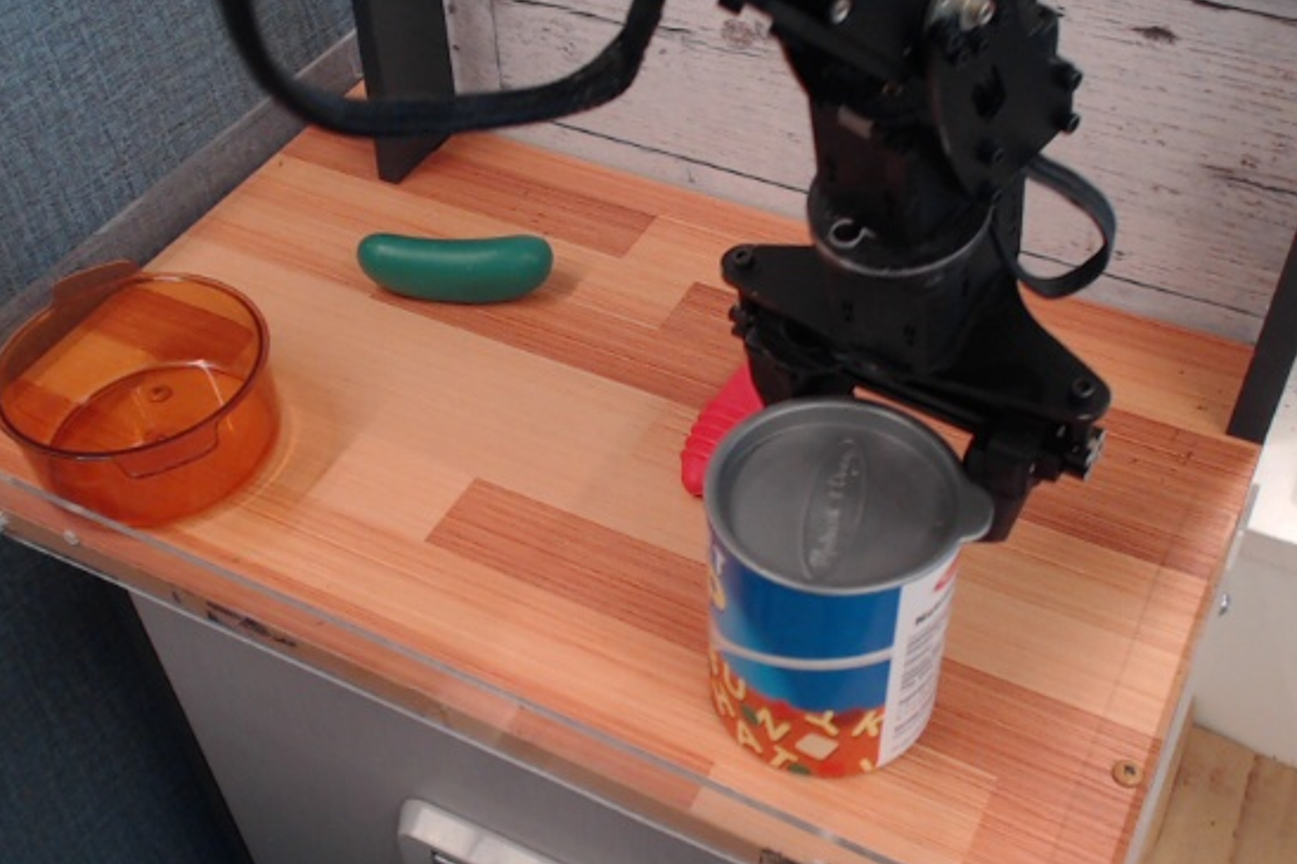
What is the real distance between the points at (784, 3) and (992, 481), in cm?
16.8
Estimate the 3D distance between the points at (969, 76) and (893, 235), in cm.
4.9
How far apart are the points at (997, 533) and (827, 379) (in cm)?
6.2
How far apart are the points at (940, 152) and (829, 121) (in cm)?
2.3
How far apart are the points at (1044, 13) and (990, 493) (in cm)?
12.4
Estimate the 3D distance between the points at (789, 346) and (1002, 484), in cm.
6.4
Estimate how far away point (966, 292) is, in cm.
33.3
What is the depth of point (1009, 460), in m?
0.343
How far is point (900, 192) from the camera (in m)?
0.287
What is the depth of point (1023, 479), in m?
0.347
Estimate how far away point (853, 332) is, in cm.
34.4
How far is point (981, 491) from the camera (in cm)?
36.3
